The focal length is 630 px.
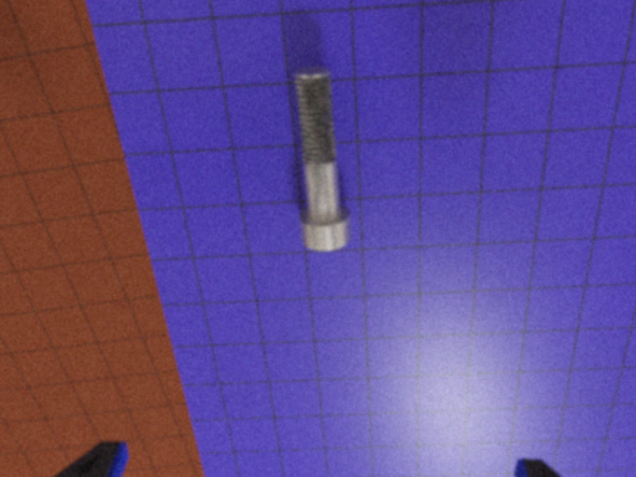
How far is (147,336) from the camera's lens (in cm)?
18.0

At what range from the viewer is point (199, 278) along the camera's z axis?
169mm

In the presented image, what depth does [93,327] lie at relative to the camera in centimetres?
17.9

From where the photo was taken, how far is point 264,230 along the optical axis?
16.1cm

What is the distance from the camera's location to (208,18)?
13.6cm

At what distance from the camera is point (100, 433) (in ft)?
0.658

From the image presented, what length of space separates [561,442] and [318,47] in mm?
143

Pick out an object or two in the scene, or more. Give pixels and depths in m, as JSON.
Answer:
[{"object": "bolt", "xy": [320, 164], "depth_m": 0.141}]

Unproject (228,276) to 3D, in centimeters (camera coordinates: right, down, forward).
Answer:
(-2.4, 1.0, 16.8)

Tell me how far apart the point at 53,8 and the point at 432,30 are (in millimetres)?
80

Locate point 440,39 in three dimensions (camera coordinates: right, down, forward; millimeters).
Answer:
(26, -43, 136)

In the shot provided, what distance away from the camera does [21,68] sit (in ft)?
0.469

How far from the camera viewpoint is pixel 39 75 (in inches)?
5.66
